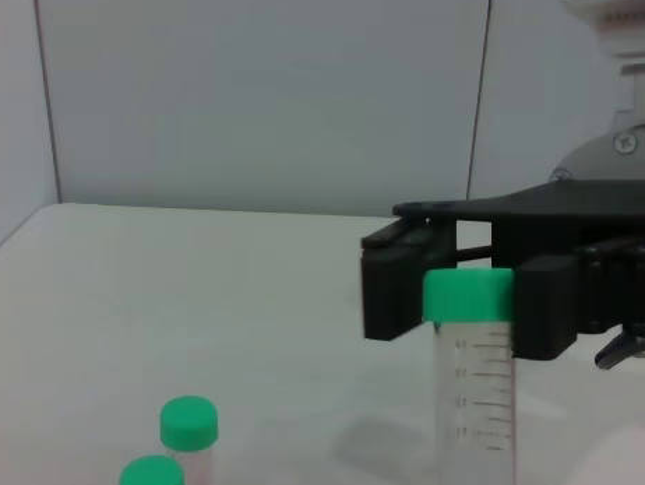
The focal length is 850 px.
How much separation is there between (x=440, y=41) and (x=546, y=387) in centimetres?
32.0

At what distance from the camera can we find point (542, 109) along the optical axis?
745mm

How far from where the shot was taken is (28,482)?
0.426 m

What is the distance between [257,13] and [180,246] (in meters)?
0.204

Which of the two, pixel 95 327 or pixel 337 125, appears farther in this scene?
pixel 337 125

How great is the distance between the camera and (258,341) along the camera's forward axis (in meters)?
0.566

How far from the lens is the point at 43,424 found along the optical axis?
0.471 metres

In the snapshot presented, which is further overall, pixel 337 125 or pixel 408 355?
pixel 337 125

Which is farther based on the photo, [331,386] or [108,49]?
[108,49]

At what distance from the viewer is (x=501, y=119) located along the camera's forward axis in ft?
2.457

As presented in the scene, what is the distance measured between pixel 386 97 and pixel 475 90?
0.075m

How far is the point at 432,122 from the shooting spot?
75.1 cm

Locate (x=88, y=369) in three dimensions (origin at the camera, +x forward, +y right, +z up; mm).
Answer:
(522, -146, -80)

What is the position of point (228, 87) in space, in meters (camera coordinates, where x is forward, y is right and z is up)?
(0.738, -0.082, 0.134)

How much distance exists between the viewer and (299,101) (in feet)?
2.438

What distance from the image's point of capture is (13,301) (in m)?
0.597

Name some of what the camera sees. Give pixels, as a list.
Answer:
- tube (479, 467)

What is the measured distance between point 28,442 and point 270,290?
22.9cm
